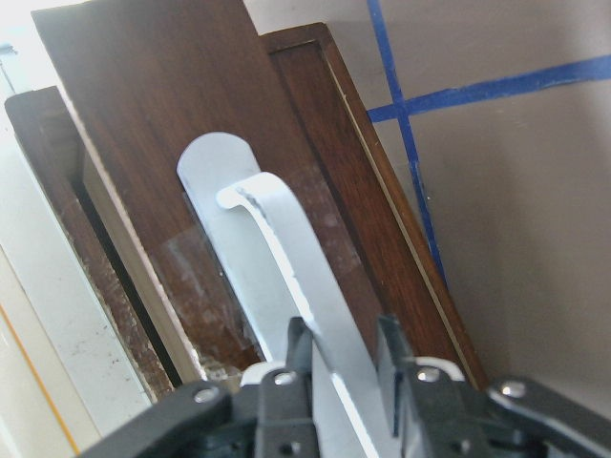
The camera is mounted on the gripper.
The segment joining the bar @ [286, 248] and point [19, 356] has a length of 6.4in.
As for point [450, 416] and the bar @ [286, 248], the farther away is the bar @ [286, 248].
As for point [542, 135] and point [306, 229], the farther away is point [542, 135].
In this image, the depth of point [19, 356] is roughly 8.4in.
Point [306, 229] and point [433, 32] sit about 6.5in from each other.
